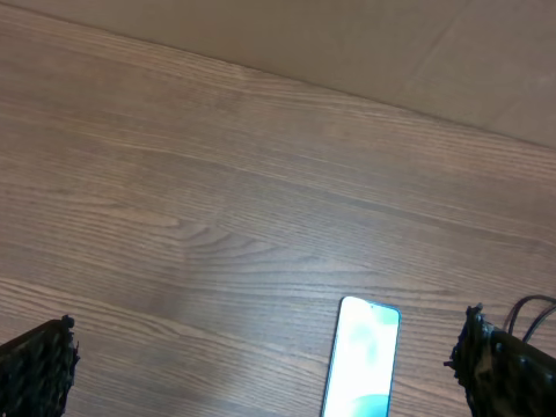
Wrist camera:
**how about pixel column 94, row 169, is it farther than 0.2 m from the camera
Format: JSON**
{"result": true}

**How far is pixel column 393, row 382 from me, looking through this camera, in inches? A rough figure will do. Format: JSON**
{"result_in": 18}

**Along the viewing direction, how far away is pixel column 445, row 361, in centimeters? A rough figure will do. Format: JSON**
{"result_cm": 48}

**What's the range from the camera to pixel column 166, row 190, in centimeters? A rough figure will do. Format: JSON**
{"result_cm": 49}

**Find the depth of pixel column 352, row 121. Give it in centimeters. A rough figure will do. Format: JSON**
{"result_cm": 56}

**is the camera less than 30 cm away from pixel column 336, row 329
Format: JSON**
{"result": false}

